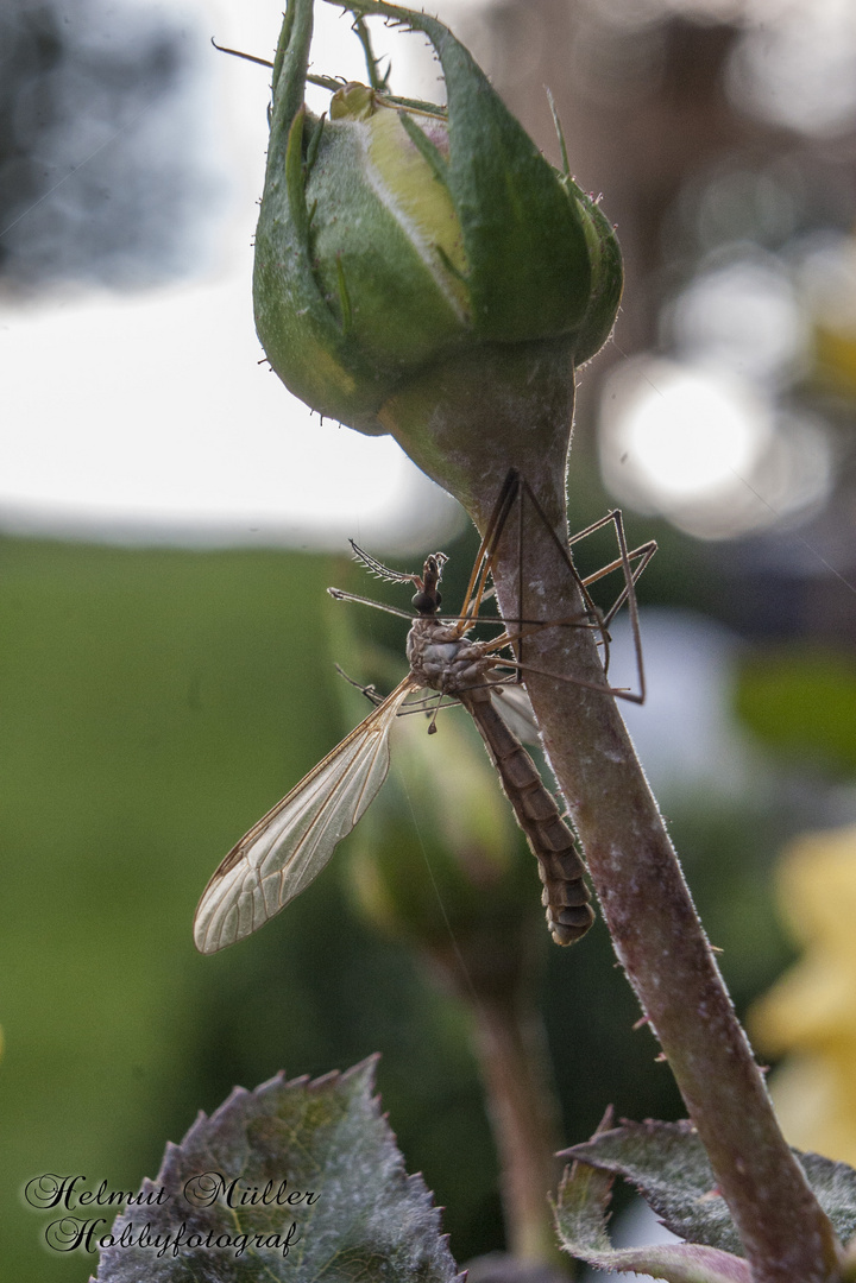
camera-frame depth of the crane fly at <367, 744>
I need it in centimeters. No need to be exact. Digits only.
9
